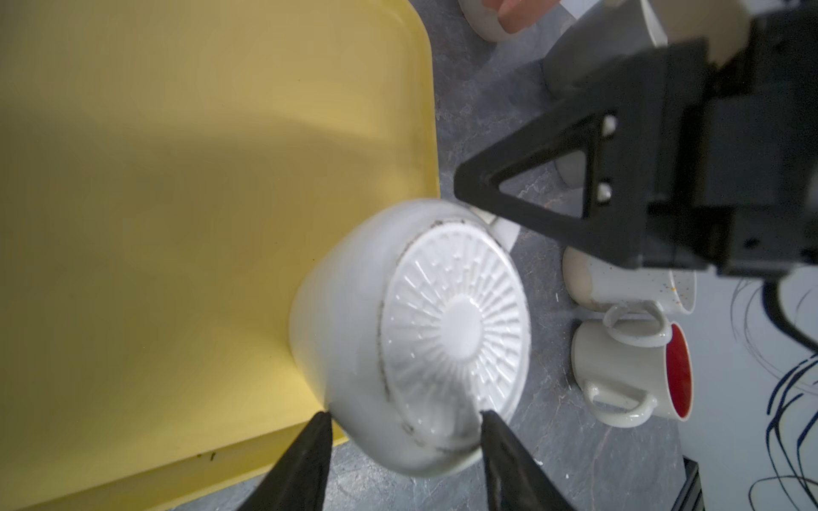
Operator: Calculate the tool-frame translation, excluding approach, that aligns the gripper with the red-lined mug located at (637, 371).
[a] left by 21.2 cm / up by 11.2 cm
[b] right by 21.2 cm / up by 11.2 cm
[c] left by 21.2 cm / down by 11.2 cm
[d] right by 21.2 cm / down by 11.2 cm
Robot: [d]
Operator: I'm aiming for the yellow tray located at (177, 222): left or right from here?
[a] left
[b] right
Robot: [a]
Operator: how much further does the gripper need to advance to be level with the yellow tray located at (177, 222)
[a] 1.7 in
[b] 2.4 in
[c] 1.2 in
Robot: [b]
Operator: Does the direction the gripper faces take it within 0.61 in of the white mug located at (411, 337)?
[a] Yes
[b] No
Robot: [b]
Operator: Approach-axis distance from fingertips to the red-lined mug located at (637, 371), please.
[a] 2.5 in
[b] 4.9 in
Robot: [b]
